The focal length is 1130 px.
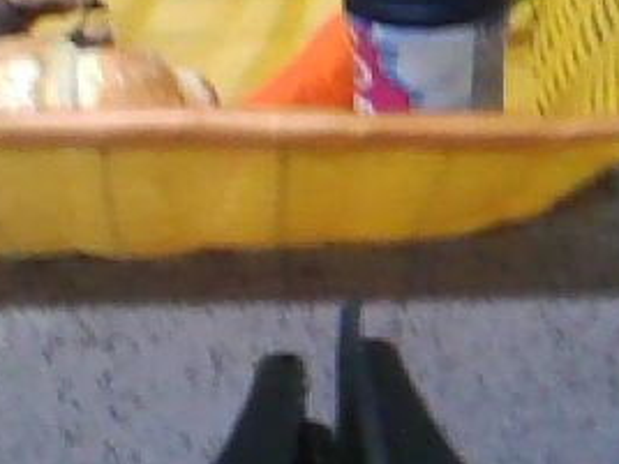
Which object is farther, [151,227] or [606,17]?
[606,17]

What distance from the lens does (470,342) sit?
294 millimetres

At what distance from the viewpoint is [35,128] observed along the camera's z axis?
273 mm

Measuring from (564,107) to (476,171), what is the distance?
0.277ft

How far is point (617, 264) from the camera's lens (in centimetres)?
32.0

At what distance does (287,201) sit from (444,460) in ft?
0.69

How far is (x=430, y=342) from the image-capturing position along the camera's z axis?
11.60 inches

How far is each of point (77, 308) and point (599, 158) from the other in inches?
5.77

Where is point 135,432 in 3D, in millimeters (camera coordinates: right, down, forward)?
(-41, 47, 274)

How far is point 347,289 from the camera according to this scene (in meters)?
0.32

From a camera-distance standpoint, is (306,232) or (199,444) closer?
(199,444)

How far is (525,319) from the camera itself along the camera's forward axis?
30.0 centimetres

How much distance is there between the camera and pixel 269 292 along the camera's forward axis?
1.046 ft

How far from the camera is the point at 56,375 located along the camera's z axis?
0.967 feet

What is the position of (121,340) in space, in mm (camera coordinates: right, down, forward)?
(-50, 28, 305)

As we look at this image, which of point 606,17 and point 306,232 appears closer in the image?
point 306,232

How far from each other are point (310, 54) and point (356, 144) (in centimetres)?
10.7

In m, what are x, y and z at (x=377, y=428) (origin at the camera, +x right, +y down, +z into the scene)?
(0.006, 0.016, 0.096)

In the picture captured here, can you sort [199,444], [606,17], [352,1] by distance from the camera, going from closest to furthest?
[199,444], [352,1], [606,17]

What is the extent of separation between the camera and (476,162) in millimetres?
282

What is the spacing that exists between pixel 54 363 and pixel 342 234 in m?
0.08

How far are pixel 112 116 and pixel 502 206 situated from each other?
0.11 meters

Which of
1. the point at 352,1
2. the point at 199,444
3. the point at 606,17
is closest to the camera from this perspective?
the point at 199,444
